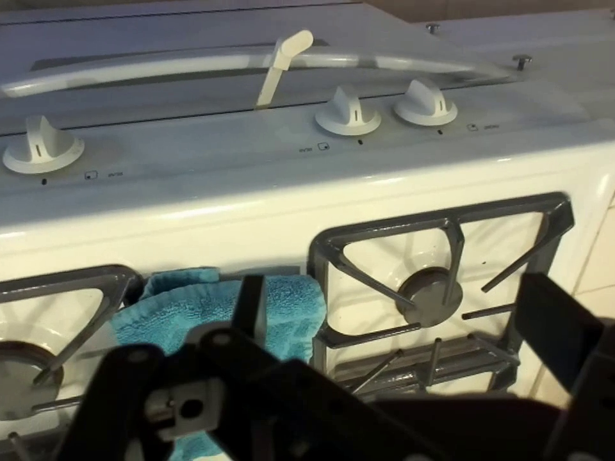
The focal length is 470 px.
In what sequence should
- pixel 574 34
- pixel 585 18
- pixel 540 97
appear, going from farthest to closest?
pixel 585 18, pixel 574 34, pixel 540 97

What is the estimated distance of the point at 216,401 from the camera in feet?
0.373

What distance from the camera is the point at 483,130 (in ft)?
1.393

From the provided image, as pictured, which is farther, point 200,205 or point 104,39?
point 104,39

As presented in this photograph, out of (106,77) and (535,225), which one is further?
(535,225)

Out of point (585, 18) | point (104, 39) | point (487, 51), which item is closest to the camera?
point (104, 39)

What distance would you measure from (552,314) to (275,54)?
349 millimetres

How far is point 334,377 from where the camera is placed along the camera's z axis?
1.681ft

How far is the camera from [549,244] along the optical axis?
0.475 meters

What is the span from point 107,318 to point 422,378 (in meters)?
0.350

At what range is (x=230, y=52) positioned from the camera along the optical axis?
44.0 cm

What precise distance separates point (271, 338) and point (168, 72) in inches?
10.29

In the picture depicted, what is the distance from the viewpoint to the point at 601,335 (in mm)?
119

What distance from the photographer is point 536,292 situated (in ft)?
0.484

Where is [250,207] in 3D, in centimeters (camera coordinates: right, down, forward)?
(-4.3, -1.7, 35.9)

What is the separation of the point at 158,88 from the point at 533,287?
1.372 ft

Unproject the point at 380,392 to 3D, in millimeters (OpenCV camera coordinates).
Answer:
(82, 184, 530)

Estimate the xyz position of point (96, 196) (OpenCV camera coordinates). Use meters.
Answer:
(-0.154, -0.025, 0.343)

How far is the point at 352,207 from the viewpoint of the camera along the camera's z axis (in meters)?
0.386

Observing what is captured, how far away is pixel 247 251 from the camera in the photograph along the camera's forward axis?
0.383 metres

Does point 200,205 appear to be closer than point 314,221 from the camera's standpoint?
Yes

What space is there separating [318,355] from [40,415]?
281 millimetres

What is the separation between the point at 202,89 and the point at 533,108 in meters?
0.323
